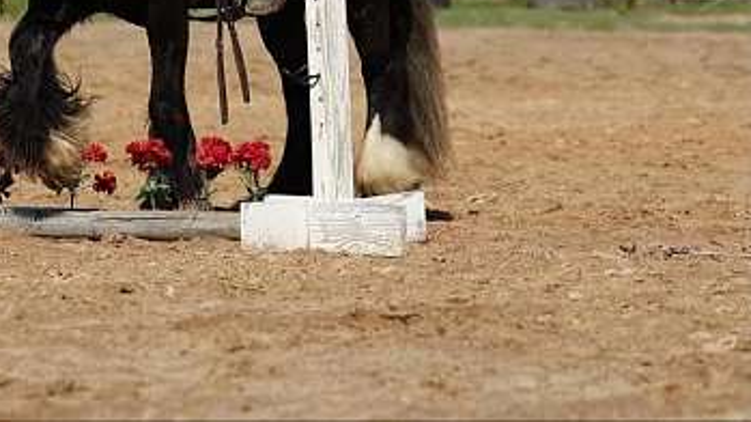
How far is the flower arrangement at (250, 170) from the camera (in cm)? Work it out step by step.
Opposite edges: (252, 139), (252, 200)
Physical span ≈ 24.4 cm
Apparent span = 200 - 139 = 61 px
Focal length ≈ 4830 px
Distance from the camera = focal length × physical span / apparent span = 4830 × 24.4 / 61 = 1932.0 cm
